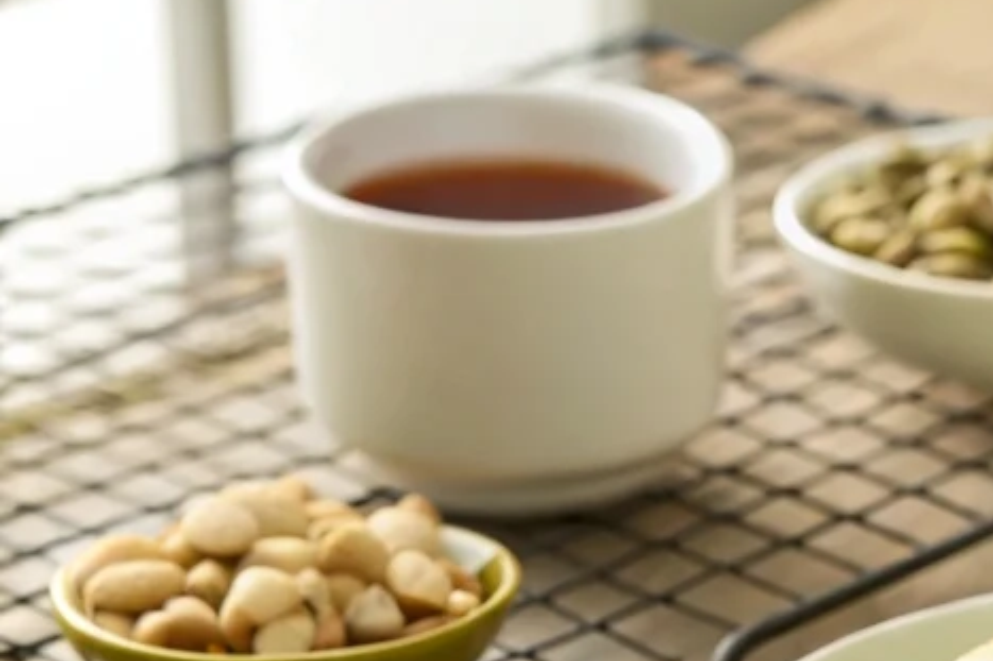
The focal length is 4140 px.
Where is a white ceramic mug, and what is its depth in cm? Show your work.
Pixel: (515, 300)
Edge pixels: (296, 313), (724, 283)
Apparent size = sqrt((724 - 296)**2 + (313 - 283)**2) = 429 px
Actual size ~ 8.7 cm
Depth = focal length * actual size / apparent size = 4140 * 8.7 / 429 = 84.0 cm
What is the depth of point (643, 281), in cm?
83.6
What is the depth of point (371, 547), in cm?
76.5
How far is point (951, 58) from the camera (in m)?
1.192
